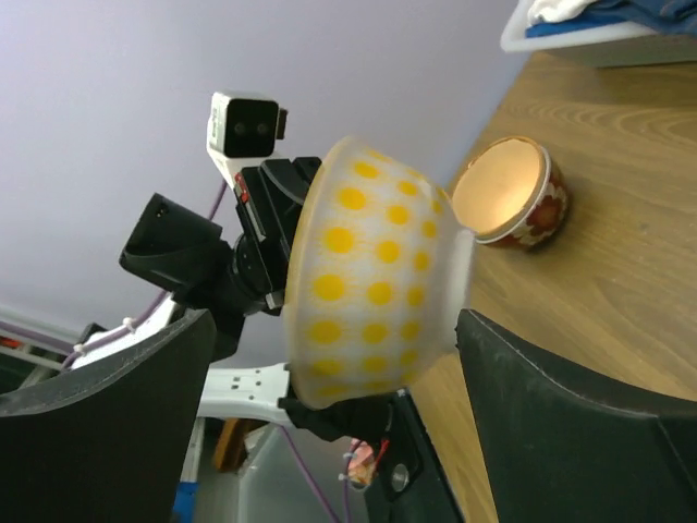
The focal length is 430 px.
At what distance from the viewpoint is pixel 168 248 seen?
32.0cm

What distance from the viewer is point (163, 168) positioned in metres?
0.66

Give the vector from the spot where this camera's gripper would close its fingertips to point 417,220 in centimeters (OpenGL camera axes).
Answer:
(3.0, 3.5, -0.3)

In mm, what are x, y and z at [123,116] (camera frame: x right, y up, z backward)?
(-334, 217, -621)

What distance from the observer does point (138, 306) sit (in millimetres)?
754

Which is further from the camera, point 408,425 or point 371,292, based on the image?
point 408,425

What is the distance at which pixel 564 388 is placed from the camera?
0.08 metres

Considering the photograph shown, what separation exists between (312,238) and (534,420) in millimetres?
85

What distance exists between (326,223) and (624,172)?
378mm

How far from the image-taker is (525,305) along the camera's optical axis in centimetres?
44.3

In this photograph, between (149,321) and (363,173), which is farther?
(149,321)

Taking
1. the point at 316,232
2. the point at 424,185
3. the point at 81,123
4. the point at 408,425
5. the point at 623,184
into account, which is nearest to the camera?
the point at 316,232

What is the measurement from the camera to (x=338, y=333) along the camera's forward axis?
0.15 meters

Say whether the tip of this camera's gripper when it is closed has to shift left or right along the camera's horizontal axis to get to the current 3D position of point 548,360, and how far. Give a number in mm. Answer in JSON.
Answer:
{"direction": "right", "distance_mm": 50}

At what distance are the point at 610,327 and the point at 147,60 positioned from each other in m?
0.65

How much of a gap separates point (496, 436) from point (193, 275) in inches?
10.91

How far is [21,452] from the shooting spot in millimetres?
65

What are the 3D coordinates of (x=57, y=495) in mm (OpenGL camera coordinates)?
(-51, -40, -73)

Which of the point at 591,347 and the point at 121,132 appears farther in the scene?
the point at 121,132

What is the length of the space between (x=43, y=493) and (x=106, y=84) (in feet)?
2.21

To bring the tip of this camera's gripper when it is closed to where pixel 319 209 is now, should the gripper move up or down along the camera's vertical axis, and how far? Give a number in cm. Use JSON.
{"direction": "up", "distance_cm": 3.8}

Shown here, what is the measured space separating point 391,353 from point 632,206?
337 mm

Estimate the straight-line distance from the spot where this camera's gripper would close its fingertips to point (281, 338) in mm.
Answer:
704

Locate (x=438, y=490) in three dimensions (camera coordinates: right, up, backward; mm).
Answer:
(90, -235, -439)

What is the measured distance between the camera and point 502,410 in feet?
0.34

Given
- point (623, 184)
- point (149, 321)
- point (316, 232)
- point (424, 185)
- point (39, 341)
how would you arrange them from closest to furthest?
1. point (316, 232)
2. point (424, 185)
3. point (623, 184)
4. point (149, 321)
5. point (39, 341)

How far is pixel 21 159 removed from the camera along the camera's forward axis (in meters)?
0.62
